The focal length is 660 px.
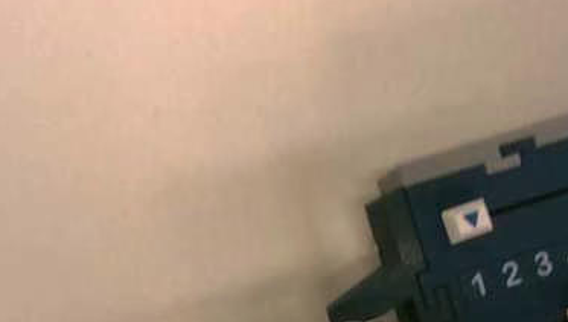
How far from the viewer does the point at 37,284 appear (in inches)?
14.42

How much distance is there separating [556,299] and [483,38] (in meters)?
0.165

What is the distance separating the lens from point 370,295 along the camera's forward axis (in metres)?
0.278

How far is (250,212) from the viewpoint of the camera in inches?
14.50

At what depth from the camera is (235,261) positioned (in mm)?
365

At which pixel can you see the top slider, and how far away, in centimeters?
(466, 222), 27.4 centimeters

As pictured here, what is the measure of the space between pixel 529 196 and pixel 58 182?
24.8cm

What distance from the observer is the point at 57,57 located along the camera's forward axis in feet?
1.255

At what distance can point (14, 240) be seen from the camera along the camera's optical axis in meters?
0.370

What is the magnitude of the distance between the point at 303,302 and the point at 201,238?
0.219 ft

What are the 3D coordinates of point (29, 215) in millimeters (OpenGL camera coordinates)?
(-140, -31, -371)

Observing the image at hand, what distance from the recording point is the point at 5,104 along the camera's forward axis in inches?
14.95

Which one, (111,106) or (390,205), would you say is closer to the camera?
(390,205)

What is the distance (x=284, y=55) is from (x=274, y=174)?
0.067m

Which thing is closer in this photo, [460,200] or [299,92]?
[460,200]

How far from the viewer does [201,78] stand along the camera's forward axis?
379 mm

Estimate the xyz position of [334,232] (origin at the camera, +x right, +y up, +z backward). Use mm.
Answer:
(28, -40, -366)
